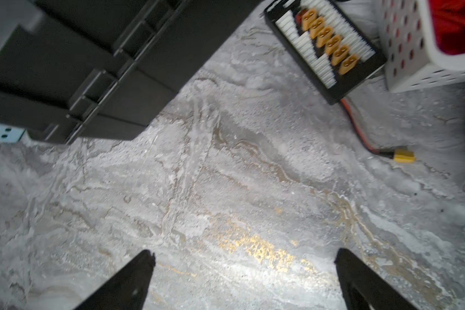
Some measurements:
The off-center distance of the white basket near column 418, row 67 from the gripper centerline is 14 cm to the right.
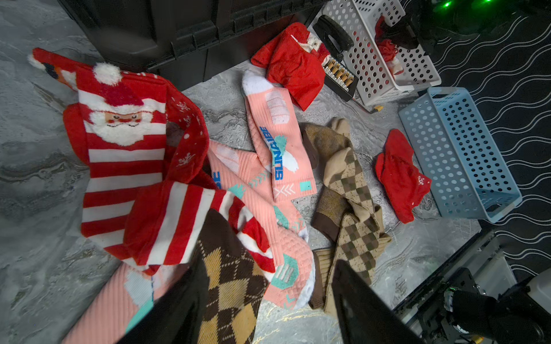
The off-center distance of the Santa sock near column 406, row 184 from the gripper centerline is 28 cm to the right.
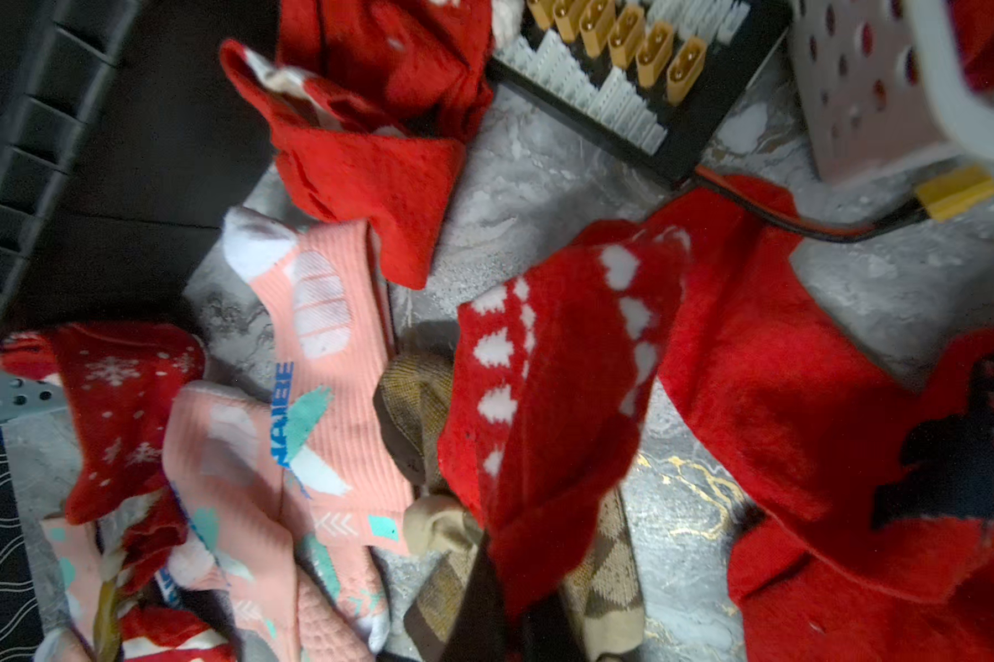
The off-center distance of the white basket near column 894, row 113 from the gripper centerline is 10 cm to the right.
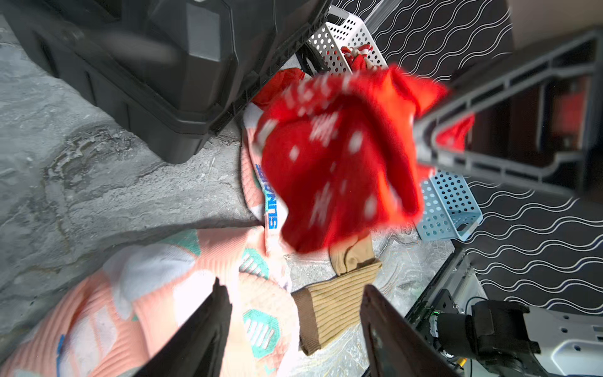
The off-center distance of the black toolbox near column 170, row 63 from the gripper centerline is 9 cm to the left.
